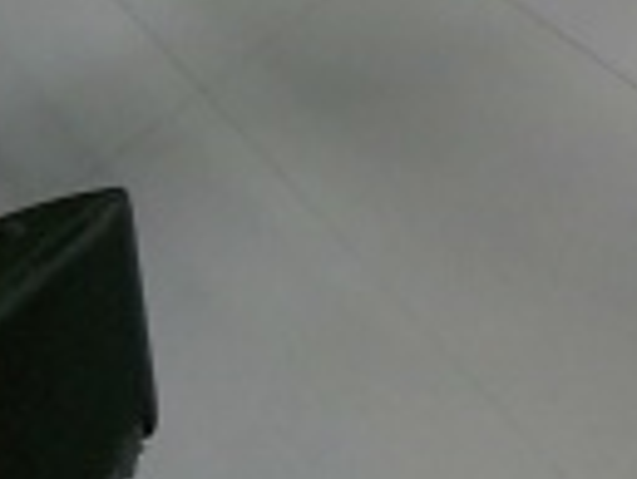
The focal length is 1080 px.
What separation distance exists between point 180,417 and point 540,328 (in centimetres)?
10.2

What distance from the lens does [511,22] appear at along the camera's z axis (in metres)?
0.34

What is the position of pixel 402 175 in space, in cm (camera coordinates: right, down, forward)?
(2.6, -1.9, 32.3)

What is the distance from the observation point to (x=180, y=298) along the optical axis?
0.33 meters

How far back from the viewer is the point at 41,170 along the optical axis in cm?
39.7

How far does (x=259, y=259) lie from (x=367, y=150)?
0.151 ft

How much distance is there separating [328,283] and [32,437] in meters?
0.23

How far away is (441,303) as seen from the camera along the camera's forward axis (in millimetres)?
290

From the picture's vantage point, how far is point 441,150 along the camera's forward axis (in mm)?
321

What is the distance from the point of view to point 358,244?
315 mm

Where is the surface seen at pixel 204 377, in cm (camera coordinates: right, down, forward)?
(-2.9, 3.8, 31.3)

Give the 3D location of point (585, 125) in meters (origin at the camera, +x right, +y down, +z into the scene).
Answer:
(0.077, -0.033, 0.302)

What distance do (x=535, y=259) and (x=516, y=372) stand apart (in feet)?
0.11

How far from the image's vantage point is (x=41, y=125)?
41.2cm

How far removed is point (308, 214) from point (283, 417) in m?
0.07

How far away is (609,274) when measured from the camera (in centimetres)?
27.0

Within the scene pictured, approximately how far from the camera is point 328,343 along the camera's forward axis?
0.30 meters

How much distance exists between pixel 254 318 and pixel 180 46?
132 millimetres
